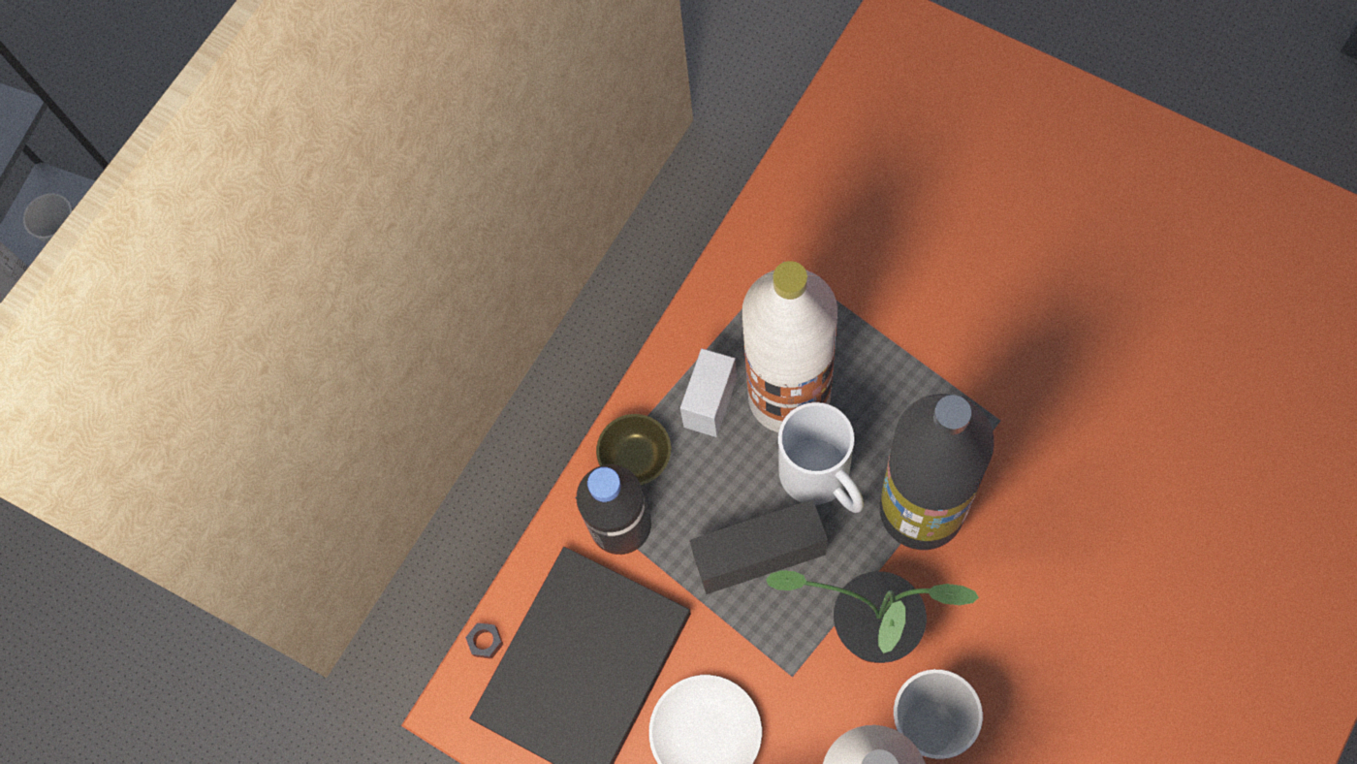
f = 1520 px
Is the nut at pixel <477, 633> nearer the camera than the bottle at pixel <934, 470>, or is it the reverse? Between the nut at pixel <477, 633> and the bottle at pixel <934, 470>, the one that comes first in depth is the bottle.
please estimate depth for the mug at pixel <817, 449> The estimated depth of the mug at pixel <817, 449> from the camera is 160 cm.
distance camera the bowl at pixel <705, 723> The bowl at pixel <705, 723> is at a depth of 151 cm.
